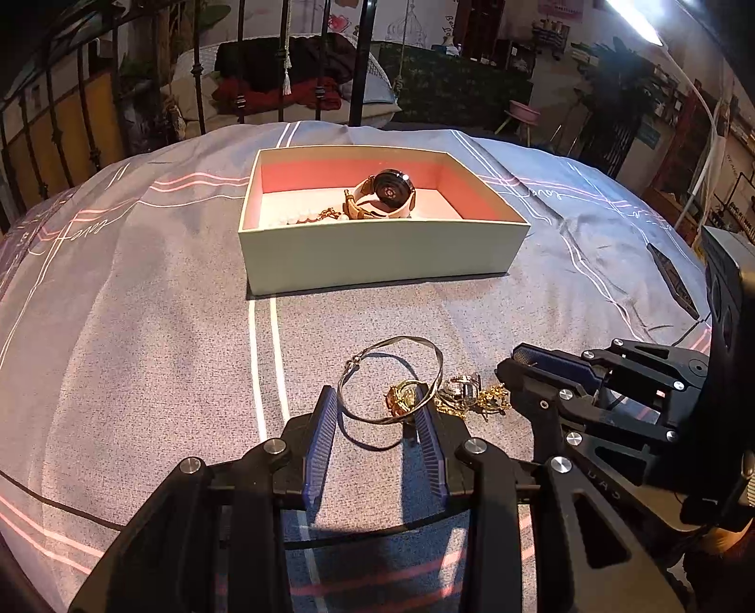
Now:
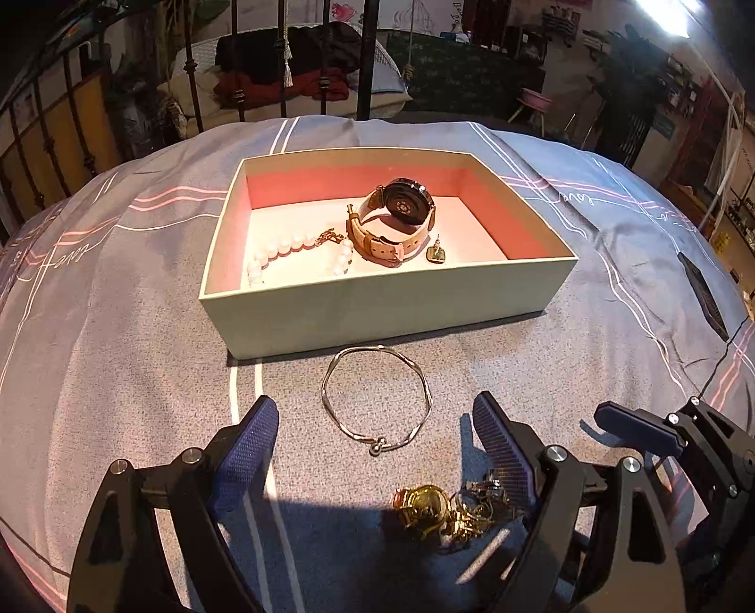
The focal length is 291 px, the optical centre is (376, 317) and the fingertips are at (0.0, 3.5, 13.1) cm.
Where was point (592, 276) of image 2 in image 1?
[554, 251]
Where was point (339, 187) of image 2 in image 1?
[336, 178]
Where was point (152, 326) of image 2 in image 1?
[180, 271]
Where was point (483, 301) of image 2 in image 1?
[450, 255]
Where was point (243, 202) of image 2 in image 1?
[259, 185]
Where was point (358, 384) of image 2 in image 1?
[354, 309]
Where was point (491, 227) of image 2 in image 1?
[462, 211]
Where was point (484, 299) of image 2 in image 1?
[451, 253]
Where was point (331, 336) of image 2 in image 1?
[332, 277]
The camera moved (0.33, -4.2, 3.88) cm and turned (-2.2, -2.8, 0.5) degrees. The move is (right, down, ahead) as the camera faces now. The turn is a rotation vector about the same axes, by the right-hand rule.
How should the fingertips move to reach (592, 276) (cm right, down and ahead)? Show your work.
Same point in image 1: (554, 251)
Lens distortion: too large to triangulate
Depth: about 19.9 cm
Right of the camera: about 18.7 cm
Down from the camera: about -3.6 cm
Offset = (right, down, depth) - fingertips = (18.7, -3.6, 19.9) - (0.0, 3.5, 13.1) = (18.7, -7.1, 6.8) cm
Between the fingers? no
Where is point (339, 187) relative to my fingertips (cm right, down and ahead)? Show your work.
Same point in image 1: (336, 178)
Lens distortion: too large to triangulate
Depth: about 22.3 cm
Right of the camera: about -3.2 cm
Down from the camera: about -10.9 cm
Offset = (right, down, depth) - fingertips = (-3.2, -10.9, 22.3) - (0.0, 3.5, 13.1) = (-3.2, -14.4, 9.2) cm
Between the fingers? no
